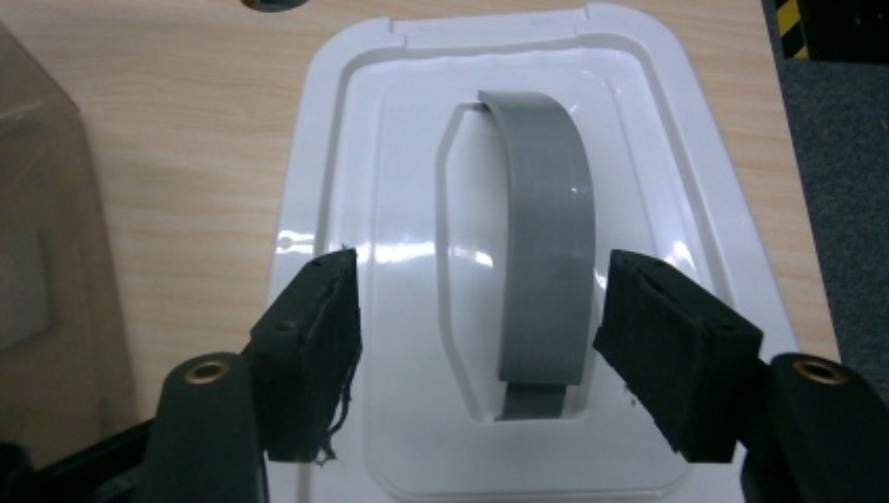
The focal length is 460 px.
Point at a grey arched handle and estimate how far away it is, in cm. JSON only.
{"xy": [550, 242], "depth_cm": 12.3}
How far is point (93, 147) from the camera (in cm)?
20.8
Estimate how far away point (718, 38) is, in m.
0.212
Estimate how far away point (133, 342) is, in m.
0.165
